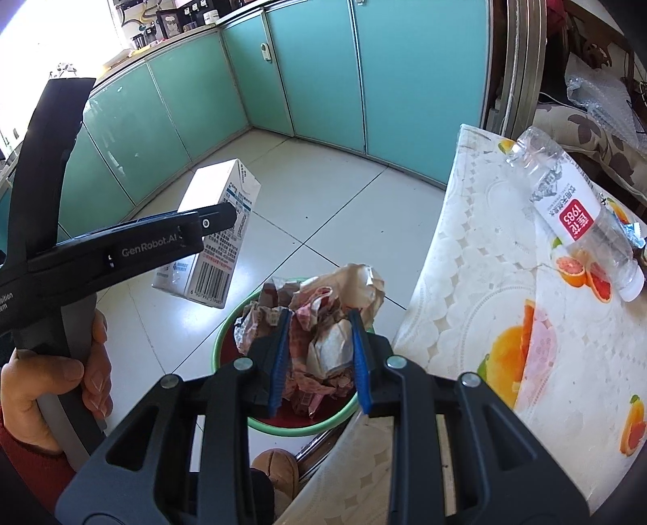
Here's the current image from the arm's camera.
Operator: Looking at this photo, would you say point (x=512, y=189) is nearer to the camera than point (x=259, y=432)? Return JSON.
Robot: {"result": true}
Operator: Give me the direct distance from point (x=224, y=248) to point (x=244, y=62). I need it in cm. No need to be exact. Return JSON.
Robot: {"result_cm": 126}
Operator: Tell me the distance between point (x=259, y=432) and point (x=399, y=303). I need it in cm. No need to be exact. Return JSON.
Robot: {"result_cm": 48}
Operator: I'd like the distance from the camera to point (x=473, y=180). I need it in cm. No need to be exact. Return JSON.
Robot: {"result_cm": 18}
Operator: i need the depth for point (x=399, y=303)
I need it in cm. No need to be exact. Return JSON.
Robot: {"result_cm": 60}
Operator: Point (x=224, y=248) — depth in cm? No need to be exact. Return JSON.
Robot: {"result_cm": 16}
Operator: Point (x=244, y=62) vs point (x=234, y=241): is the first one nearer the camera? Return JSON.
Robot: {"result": false}
